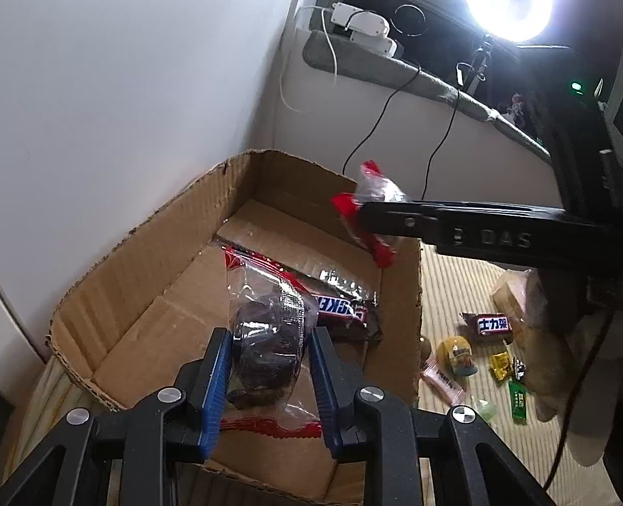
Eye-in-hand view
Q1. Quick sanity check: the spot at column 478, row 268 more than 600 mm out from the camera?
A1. no

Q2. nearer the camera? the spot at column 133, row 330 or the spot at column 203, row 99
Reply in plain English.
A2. Looking at the spot at column 133, row 330 and the spot at column 203, row 99, what sits nearer the lens is the spot at column 133, row 330.

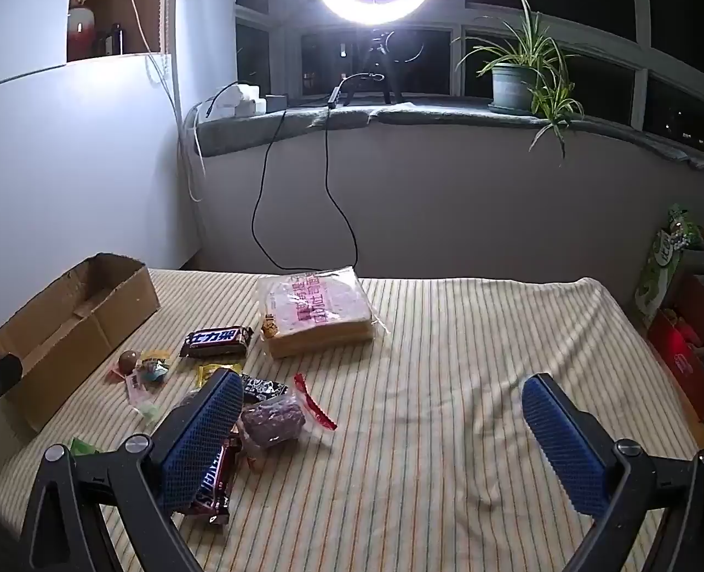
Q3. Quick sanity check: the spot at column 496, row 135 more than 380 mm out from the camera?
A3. yes

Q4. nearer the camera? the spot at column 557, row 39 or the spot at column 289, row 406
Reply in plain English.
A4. Looking at the spot at column 557, row 39 and the spot at column 289, row 406, what sits nearer the lens is the spot at column 289, row 406.

